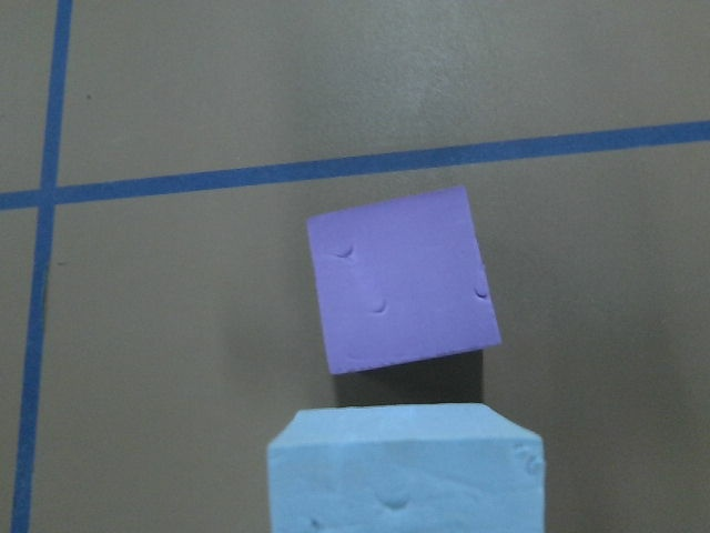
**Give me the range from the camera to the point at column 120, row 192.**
It's about 11.1 in away.

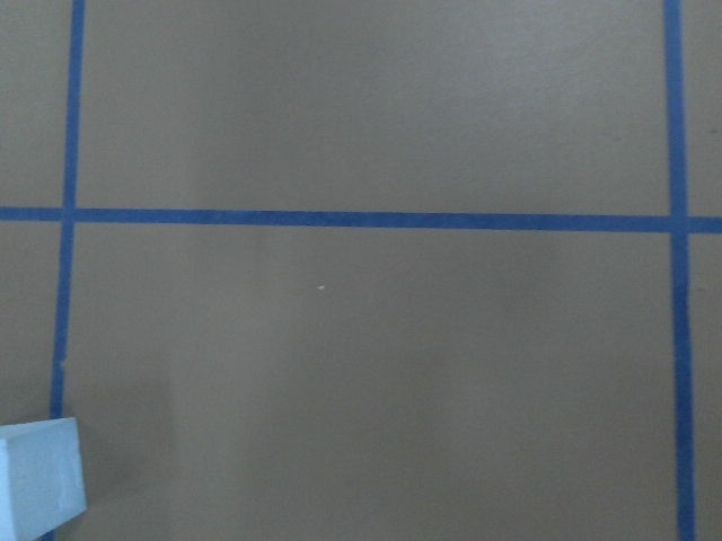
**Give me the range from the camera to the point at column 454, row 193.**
It's about 12.8 in away.

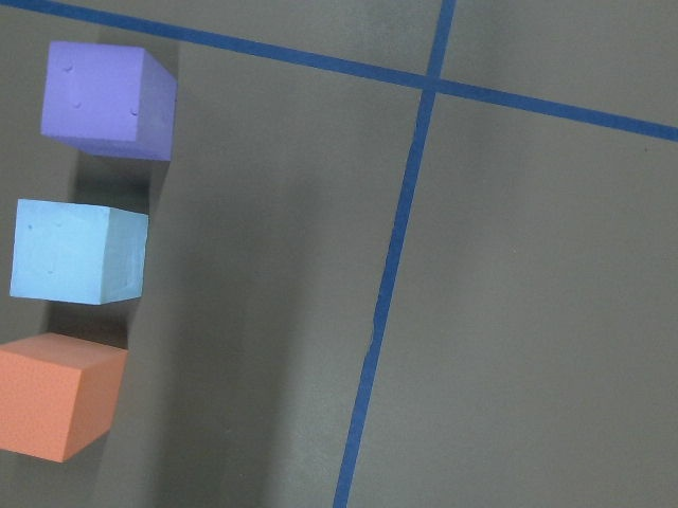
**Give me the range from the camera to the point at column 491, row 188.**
It's about 14.3 in away.

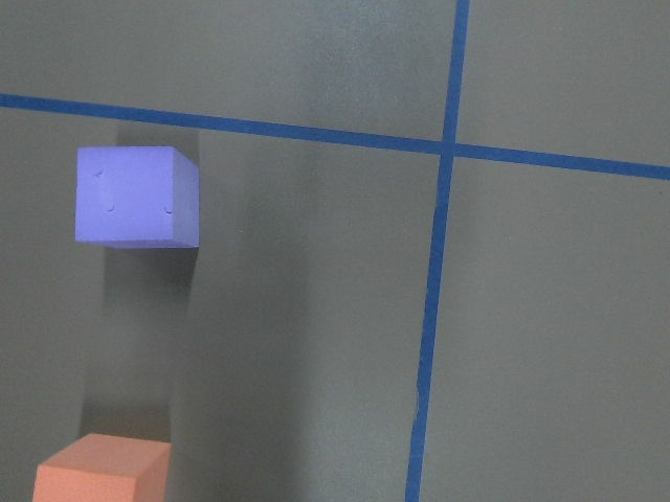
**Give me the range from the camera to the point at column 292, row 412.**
It's about 14.1 in away.

